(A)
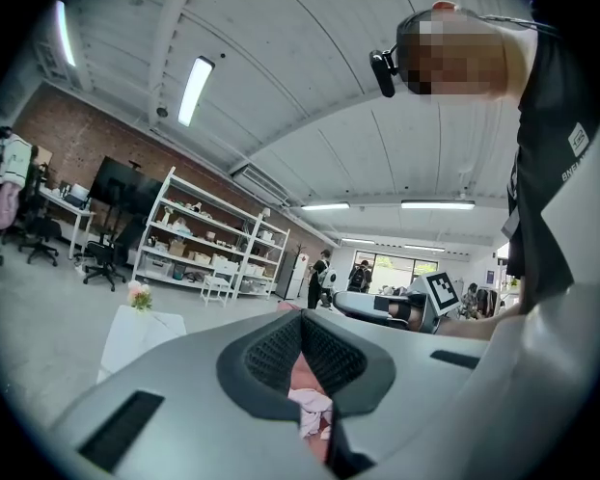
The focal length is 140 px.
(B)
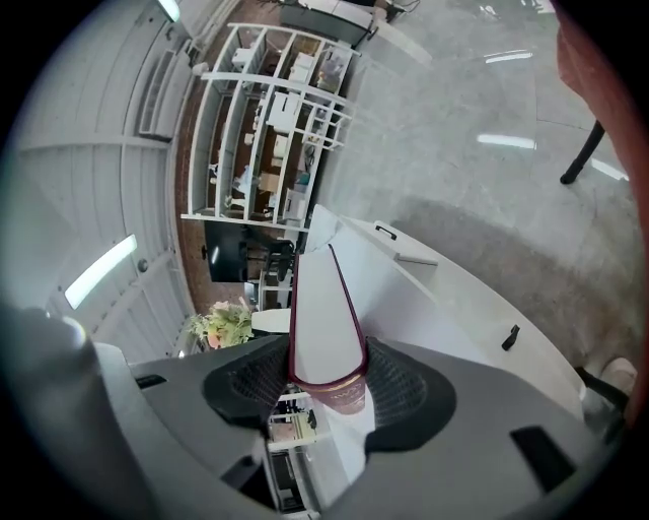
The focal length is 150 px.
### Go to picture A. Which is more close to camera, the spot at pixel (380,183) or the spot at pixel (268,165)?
The spot at pixel (380,183)

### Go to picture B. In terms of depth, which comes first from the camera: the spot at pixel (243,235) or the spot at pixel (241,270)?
The spot at pixel (243,235)

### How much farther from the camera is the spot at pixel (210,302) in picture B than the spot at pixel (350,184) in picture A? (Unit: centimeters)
42 cm

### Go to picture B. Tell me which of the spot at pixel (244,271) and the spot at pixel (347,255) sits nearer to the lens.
The spot at pixel (347,255)

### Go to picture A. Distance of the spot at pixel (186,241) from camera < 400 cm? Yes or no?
Yes

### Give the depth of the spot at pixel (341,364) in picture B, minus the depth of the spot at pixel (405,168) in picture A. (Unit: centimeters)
-180 cm

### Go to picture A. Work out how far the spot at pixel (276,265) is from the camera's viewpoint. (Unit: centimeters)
423 cm

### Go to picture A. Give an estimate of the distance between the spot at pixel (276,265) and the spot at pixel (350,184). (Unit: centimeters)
294 cm

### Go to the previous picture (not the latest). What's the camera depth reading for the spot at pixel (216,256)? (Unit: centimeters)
267 cm

